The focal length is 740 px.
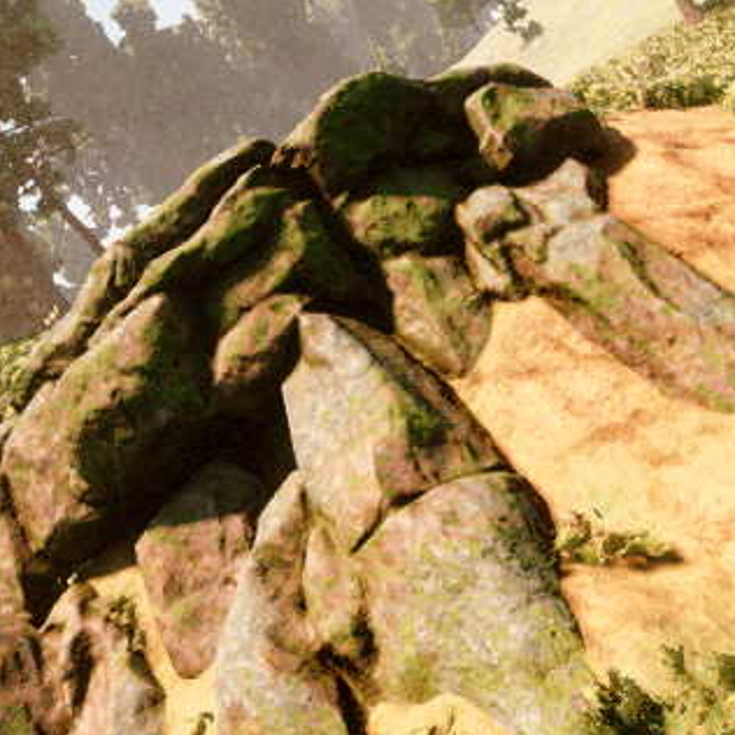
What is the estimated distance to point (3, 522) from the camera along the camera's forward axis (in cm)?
1122

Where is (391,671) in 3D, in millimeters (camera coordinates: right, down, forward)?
(231, 2411, 6486)

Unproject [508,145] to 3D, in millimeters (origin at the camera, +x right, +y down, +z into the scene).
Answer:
(1807, -2852, 9083)

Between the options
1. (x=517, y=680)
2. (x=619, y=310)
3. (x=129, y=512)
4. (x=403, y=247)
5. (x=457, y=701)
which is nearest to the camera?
(x=517, y=680)

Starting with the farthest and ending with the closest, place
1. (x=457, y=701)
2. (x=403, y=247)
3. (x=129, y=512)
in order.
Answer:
(x=129, y=512) > (x=403, y=247) > (x=457, y=701)

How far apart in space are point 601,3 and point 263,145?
4567cm

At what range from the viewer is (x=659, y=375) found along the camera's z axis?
733 centimetres

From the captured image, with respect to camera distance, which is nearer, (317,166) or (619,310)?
(619,310)

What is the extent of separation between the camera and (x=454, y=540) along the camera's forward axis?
6279 mm

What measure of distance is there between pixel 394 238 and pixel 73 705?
6497mm

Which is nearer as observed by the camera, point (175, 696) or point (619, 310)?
point (619, 310)

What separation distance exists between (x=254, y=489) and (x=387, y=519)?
3.16 meters

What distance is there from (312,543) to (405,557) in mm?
1317

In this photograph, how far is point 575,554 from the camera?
6.32 m

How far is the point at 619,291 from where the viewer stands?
757 centimetres

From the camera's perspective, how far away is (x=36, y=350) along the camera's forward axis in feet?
37.4

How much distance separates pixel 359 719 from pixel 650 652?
260cm

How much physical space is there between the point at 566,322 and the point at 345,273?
109 inches

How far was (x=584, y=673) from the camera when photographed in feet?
16.7

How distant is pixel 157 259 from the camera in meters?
9.60

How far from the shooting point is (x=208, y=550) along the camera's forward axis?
9466 mm

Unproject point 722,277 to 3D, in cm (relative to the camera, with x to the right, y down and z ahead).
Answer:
(386, -98, 774)

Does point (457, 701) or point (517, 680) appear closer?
point (517, 680)
